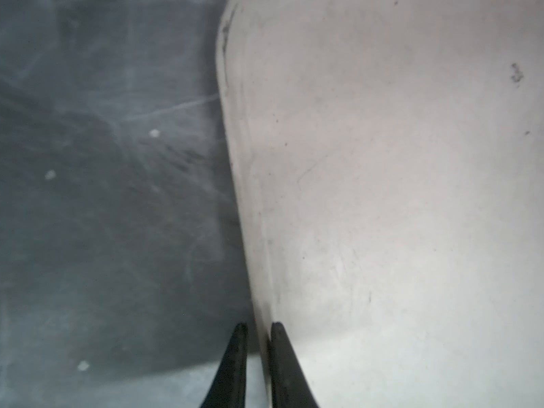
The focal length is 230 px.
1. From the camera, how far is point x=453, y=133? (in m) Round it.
Measured from the camera, point x=453, y=133 is 0.10 m away.
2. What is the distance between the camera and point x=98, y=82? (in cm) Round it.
Point x=98, y=82 is at a depth of 8 cm.
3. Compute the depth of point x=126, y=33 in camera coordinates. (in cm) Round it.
The range from the camera to point x=126, y=33 is 8 cm.
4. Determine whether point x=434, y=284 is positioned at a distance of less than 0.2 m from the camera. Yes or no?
Yes.
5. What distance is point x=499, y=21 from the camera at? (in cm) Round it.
The depth of point x=499, y=21 is 10 cm.
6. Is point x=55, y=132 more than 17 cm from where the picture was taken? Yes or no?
No.
